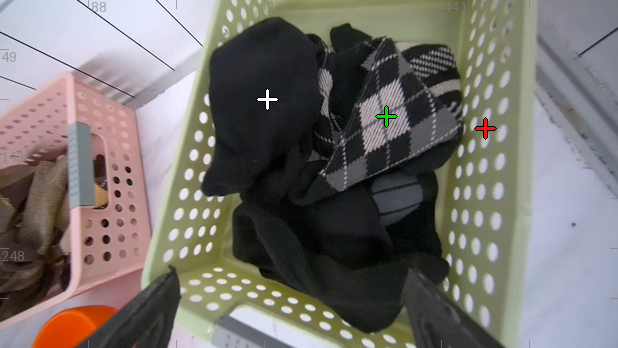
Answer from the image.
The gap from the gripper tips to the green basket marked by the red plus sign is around 0.143 m.
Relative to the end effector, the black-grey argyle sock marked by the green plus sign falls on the right.
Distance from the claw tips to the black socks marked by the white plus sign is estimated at 0.110 m.
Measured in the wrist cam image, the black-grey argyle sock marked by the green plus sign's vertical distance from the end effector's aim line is 0.038 m up.
